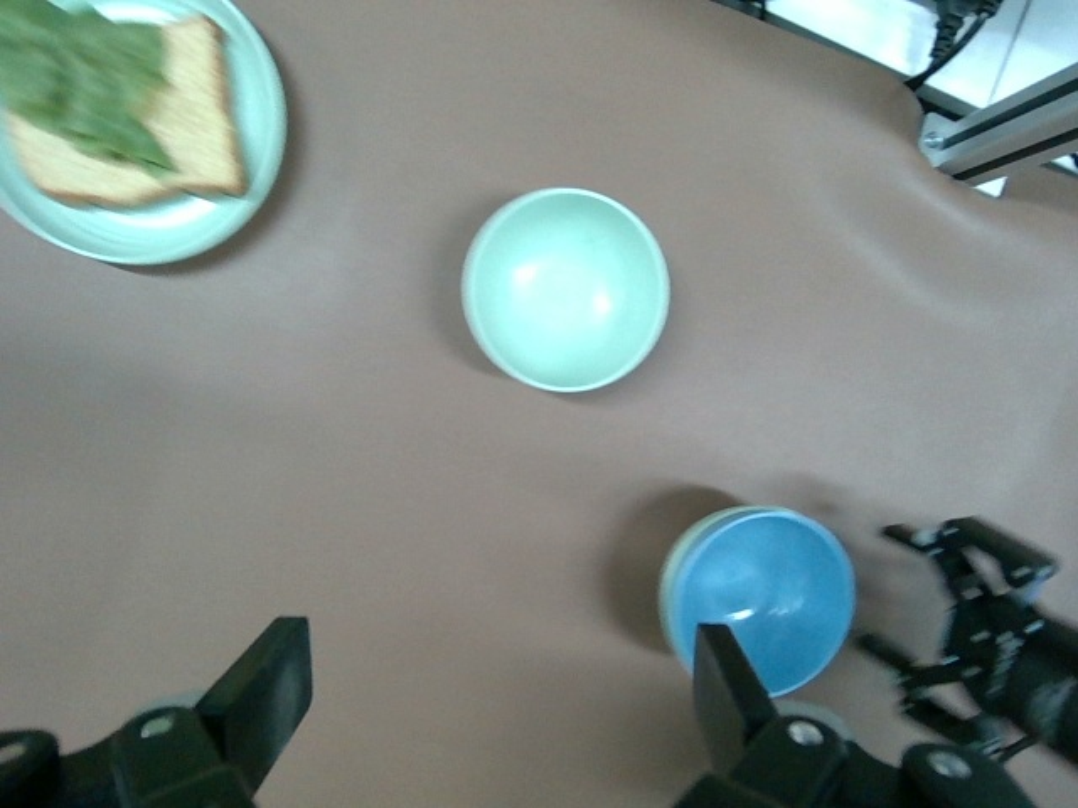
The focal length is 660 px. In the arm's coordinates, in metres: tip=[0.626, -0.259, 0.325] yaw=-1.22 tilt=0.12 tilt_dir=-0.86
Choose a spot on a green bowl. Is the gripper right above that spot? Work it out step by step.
Green bowl: at (674, 581)
Where the gripper would land: (480, 475)
Error right in the image: about 0.131 m
Error up in the image: about -0.069 m
Image right, in the arm's axes = (cos(yaw), sin(yaw)) = (cos(-1.22), sin(-1.22)) = (0.344, -0.939)
Image up, in the arm's axes = (-sin(yaw), cos(yaw)) = (0.939, 0.344)
Move = error right * image right + error up * image up = 0.131 * (0.344, -0.939) + (-0.069) * (0.939, 0.344) = (-0.020, -0.147) m
New position = tip + move = (0.626, -0.259) + (-0.020, -0.147) = (0.606, -0.406) m
Length of the move = sqrt((-0.020)^2 + (-0.147)^2) = 0.148 m
Lined up (within 0.02 m)? 0.148 >= 0.02, so no
